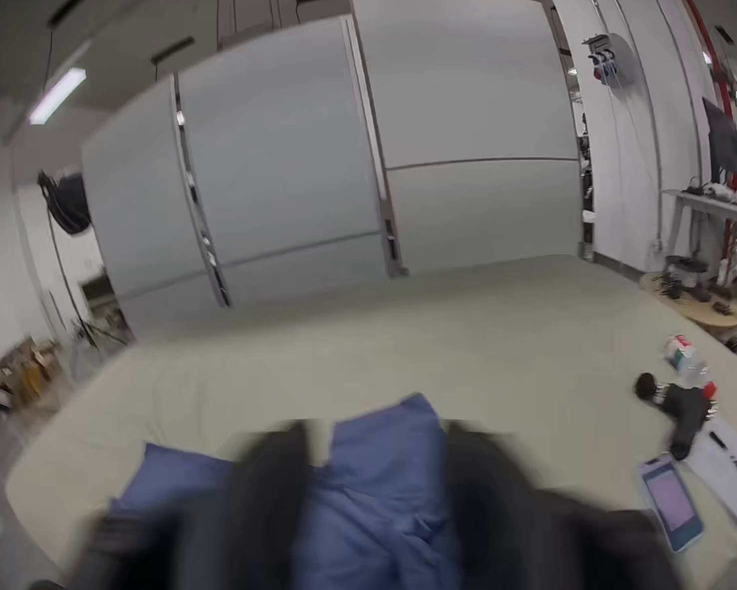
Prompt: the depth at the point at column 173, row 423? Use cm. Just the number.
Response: 51.7

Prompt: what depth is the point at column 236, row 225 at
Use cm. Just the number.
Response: 143.3

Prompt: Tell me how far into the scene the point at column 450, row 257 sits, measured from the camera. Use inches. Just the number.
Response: 58.2

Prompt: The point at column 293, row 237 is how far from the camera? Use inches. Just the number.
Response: 57.5

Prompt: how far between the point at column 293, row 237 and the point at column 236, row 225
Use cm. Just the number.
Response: 33.8

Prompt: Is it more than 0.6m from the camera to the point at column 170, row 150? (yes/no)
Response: yes

